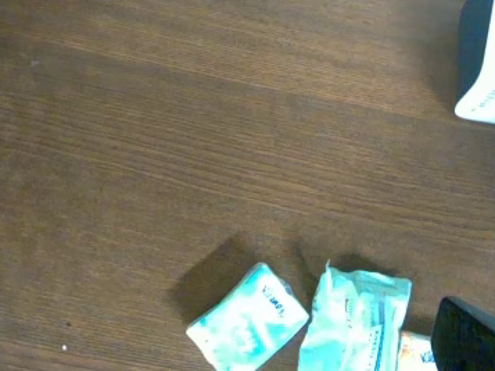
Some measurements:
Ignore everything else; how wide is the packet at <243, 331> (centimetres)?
5 cm
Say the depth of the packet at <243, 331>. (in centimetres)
32 cm
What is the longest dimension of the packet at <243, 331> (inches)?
3 in
